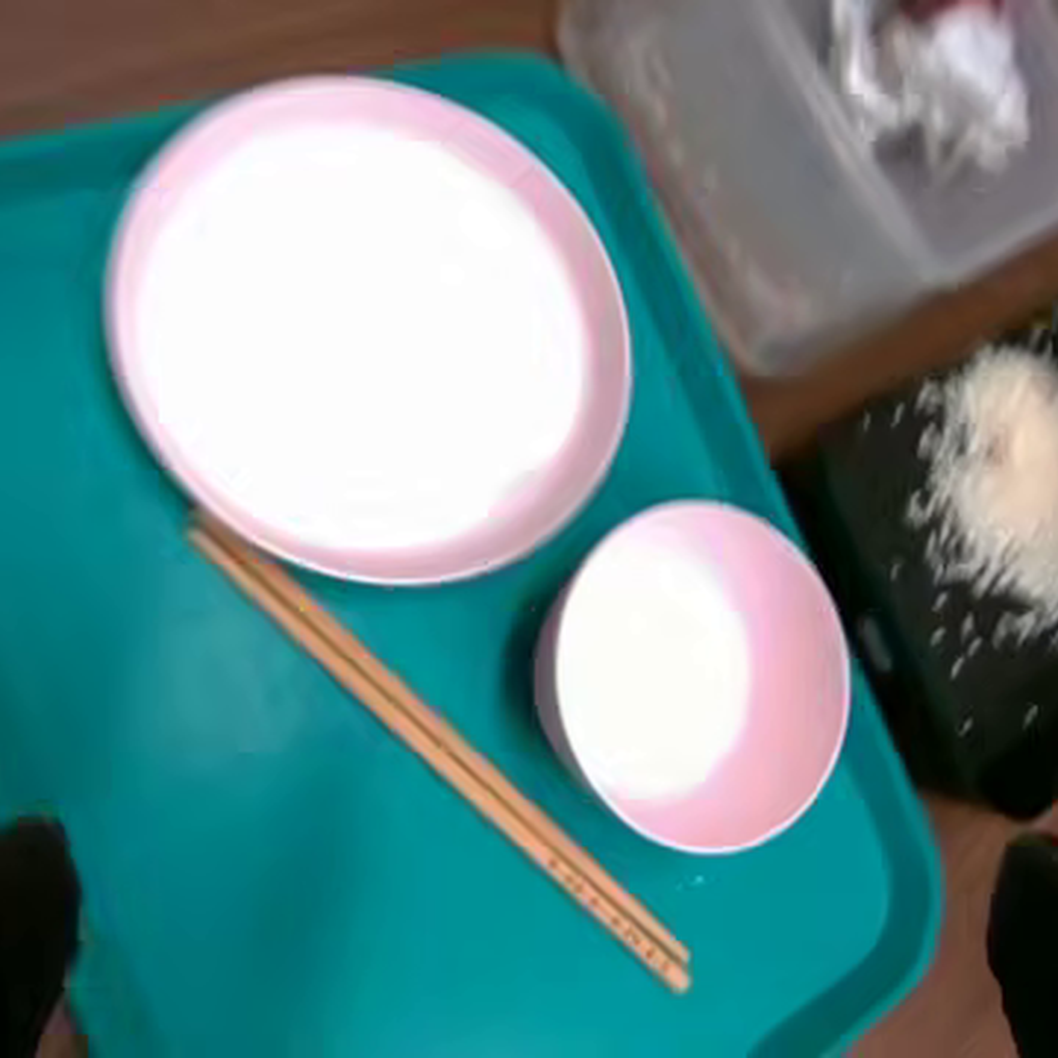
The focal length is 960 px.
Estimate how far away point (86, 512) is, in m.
0.307
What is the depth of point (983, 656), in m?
0.444
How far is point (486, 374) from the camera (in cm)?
36.7
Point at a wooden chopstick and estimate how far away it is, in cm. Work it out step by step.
Pixel: (321, 636)
Edge pixels: (197, 520), (689, 978)
Span in the image = sqrt((689 - 197)^2 + (978 - 520)^2) = 672 px
Real span ≈ 24.3 cm
Distance = focal length * real span / span in the image = 960 * 24.3 / 672 = 34.7 cm
